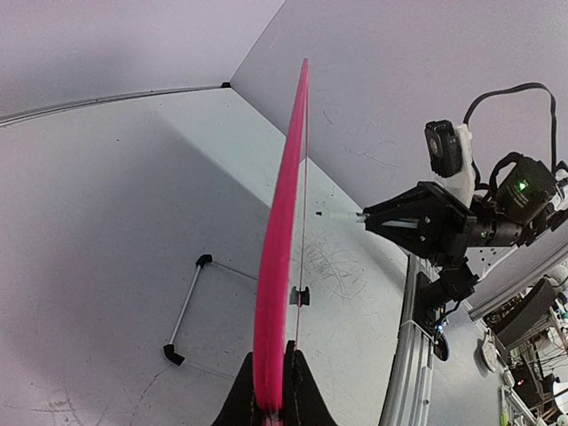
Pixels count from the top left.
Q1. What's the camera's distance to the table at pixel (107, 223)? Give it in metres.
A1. 0.340 m

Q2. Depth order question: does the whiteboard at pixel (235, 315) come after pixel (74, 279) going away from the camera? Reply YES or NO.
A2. YES

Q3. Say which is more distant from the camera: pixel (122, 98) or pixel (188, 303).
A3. pixel (122, 98)

